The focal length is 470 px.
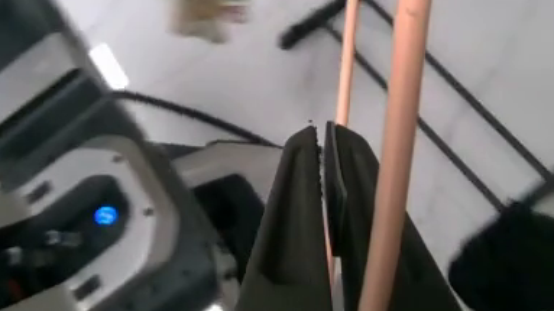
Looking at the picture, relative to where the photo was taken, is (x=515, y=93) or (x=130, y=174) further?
(x=515, y=93)

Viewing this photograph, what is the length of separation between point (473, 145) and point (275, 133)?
497mm

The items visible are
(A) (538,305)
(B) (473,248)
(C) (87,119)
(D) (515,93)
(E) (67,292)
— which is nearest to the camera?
(E) (67,292)

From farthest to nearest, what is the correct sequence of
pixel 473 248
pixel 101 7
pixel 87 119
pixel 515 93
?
pixel 101 7 > pixel 515 93 > pixel 473 248 > pixel 87 119

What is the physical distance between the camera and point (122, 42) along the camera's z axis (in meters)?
1.347

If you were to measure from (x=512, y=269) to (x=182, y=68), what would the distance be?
97.9 centimetres

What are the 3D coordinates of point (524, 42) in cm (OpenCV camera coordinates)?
(66.1, -30.1, 123.0)

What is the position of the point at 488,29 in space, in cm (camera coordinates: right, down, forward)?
(57.3, -34.1, 125.2)

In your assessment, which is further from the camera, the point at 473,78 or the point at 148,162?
the point at 473,78

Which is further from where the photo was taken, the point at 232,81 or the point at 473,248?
the point at 232,81

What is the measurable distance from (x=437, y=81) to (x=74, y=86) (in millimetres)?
992

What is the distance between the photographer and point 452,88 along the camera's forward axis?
1.208m

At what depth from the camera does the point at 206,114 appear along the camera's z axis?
4.104 feet

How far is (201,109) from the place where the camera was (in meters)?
1.259

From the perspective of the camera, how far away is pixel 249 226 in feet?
2.919

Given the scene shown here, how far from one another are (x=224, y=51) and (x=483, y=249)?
2.895 feet

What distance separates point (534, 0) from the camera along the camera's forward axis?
1265mm

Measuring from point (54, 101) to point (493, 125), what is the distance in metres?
1.040

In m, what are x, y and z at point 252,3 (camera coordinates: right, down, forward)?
(-0.069, -0.436, 1.344)

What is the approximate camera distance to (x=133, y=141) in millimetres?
445

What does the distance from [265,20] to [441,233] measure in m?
0.743

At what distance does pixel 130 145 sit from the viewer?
1.425 ft

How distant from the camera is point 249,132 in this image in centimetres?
122.4
